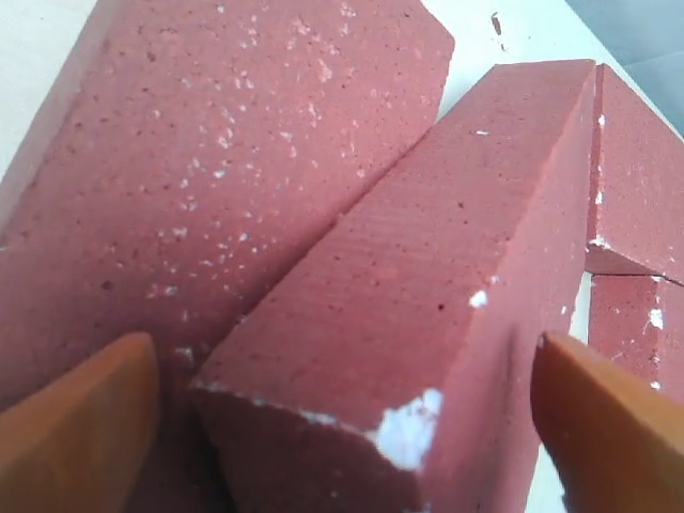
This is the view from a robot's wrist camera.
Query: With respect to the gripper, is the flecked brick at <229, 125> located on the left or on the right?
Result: Looks like left.
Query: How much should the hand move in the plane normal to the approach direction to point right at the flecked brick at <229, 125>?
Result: Move the gripper 3.3 cm to the left and 4.8 cm up.
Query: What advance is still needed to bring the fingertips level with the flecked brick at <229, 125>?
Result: 4.9 cm in the pointing direction.
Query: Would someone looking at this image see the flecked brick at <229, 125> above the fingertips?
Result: Yes.
